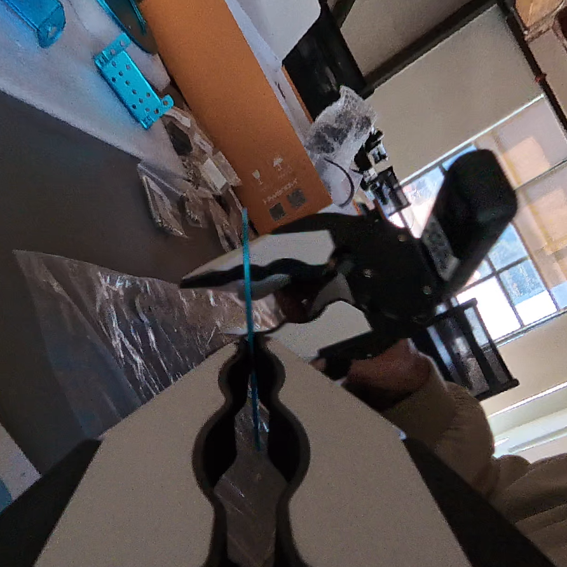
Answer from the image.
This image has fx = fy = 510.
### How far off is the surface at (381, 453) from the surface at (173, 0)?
around 0.607 m

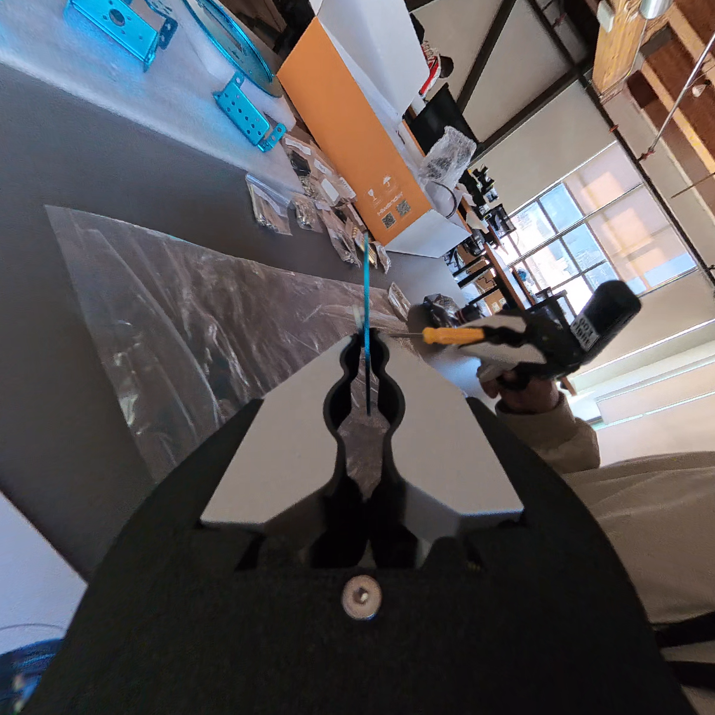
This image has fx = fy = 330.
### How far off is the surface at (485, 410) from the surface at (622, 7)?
around 5.600 m

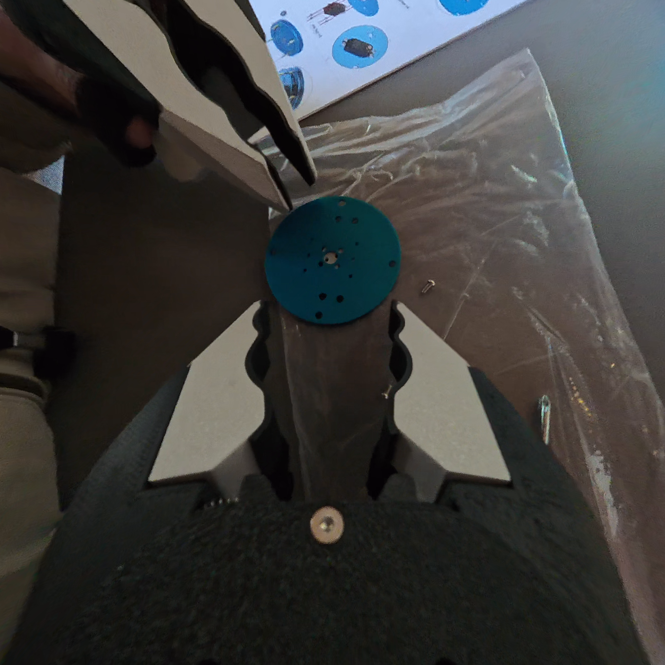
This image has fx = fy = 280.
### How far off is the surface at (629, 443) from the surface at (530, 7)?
around 0.276 m

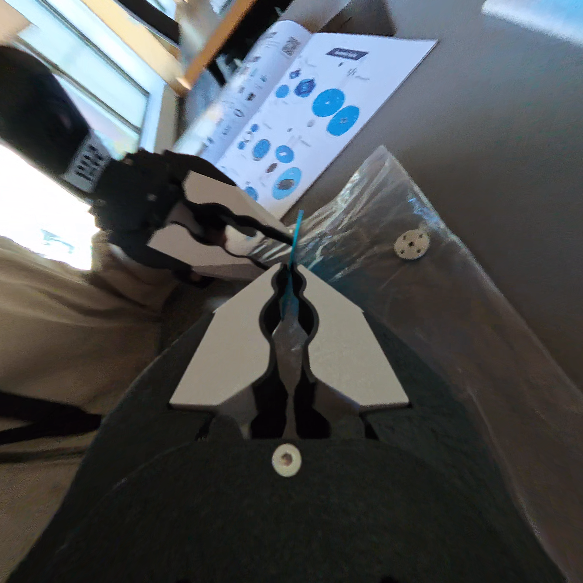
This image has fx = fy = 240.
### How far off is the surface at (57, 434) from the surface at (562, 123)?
around 0.403 m

